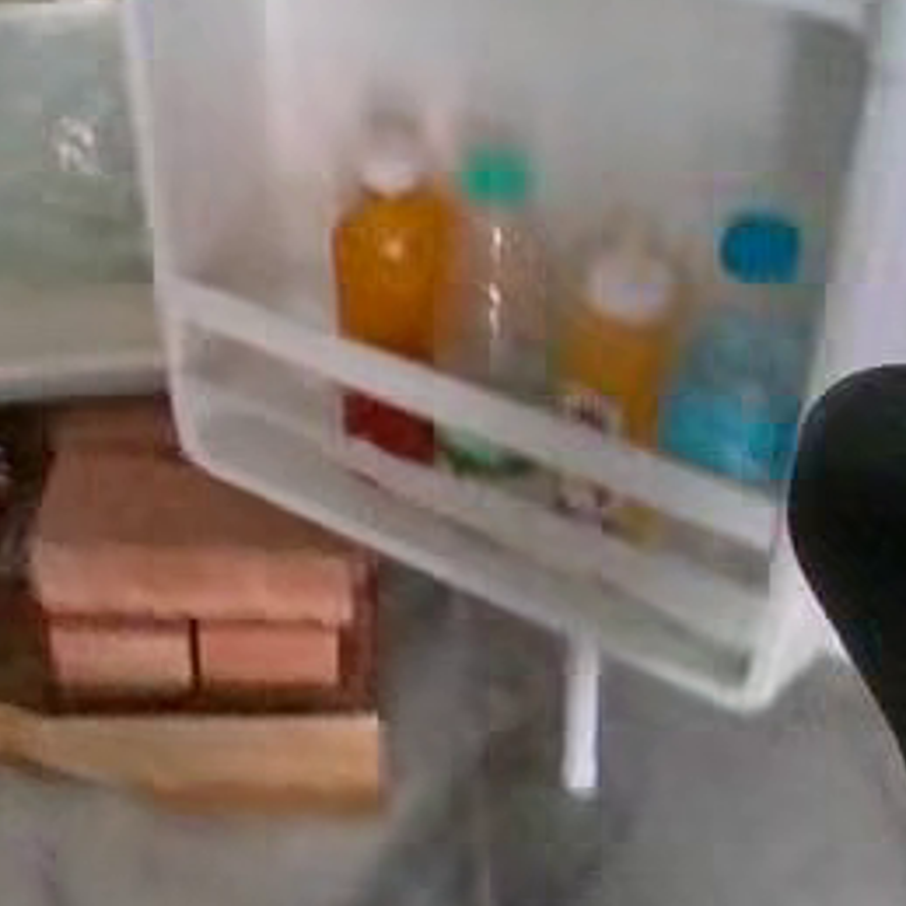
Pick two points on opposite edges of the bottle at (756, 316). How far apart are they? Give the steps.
Physical size ≈ 11.1 cm
Endpoints: (718, 469), (782, 214)
Size in pixels = √((782 - 718)² + (469 - 214)²) = 263 px
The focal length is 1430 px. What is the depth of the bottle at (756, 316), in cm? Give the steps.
Depth = focal length × physical size / size in pixels = 1430 × 11.1 / 263 = 60.4 cm
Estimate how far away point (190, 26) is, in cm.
66.6
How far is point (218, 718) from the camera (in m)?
0.905
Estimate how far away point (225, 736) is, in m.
0.909
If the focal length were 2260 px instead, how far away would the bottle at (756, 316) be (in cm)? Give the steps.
Depth = focal length × physical size / size in pixels = 2260 × 11.1 / 263 = 95.4 cm
